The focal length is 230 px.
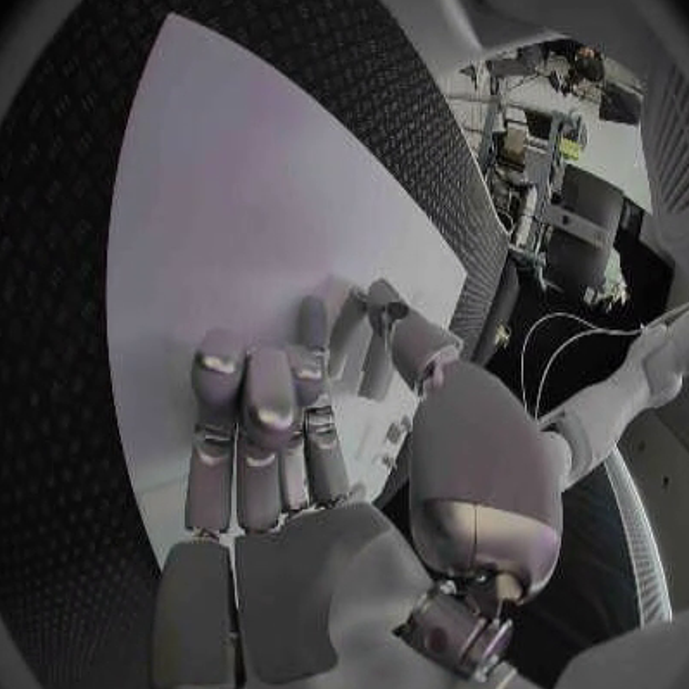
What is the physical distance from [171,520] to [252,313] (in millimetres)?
116

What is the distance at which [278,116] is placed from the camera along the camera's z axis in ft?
0.271

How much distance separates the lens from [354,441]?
0.240 metres

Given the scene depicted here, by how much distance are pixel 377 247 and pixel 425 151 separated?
0.285 feet

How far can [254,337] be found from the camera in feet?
0.376

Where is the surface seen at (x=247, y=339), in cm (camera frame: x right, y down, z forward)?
(-4.9, -0.3, 11.2)

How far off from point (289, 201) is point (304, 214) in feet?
0.036

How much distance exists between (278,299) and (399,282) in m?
0.114

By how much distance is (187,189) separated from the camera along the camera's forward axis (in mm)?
69

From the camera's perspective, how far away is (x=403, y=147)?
0.143m

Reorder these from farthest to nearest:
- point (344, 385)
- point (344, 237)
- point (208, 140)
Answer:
point (344, 385)
point (344, 237)
point (208, 140)

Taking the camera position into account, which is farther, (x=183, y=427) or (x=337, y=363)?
(x=337, y=363)

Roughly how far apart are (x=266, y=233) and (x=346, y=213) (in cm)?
5.1

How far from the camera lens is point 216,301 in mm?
94

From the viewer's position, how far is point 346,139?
0.110 m

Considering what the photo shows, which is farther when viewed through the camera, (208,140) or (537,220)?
(537,220)

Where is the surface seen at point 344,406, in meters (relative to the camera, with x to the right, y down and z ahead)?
(0.000, 0.044, 0.201)

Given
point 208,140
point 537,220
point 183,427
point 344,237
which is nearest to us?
point 208,140

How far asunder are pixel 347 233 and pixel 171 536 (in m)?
0.192

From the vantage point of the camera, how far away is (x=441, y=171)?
0.620 feet

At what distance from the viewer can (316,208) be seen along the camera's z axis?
11.4 centimetres

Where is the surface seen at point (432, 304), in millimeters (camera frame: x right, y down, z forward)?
(104, -39, 261)

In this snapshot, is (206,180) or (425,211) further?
(425,211)
